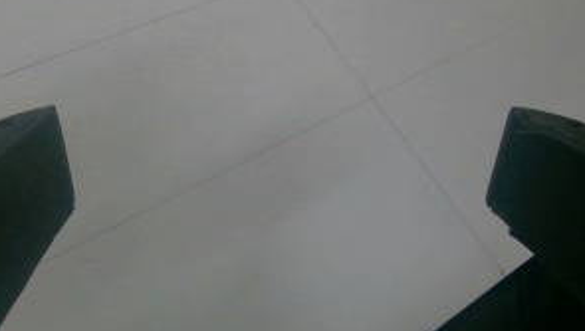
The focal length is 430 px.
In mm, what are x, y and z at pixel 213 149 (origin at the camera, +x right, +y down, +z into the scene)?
(-38, -8, 202)

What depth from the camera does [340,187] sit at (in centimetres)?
21.0

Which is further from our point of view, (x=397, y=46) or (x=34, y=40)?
(x=397, y=46)

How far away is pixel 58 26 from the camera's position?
0.687ft

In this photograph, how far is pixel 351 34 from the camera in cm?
24.9

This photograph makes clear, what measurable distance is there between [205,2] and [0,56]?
108 mm

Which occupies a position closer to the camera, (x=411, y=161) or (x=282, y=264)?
(x=282, y=264)

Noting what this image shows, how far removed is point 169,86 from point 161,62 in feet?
0.049

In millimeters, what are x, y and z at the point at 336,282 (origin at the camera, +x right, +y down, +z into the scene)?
(19, 51, 191)

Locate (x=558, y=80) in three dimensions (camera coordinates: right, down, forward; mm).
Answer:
(156, -51, 269)

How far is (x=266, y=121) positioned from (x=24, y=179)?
151mm

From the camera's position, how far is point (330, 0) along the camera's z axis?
25.6 cm

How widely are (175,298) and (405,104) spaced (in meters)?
0.154

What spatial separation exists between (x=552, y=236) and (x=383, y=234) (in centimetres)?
12.7

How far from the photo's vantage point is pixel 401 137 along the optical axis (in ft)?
0.751

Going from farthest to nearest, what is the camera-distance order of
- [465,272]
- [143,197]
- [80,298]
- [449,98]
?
[449,98]
[465,272]
[143,197]
[80,298]

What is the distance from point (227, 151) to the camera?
0.204 m

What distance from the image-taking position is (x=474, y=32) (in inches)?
10.62

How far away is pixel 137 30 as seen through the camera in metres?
0.219

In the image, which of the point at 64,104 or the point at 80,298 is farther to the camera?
the point at 64,104

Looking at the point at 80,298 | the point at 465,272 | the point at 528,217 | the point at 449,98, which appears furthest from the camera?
the point at 449,98

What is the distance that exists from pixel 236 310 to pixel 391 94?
0.139 meters

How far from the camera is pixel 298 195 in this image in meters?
0.203
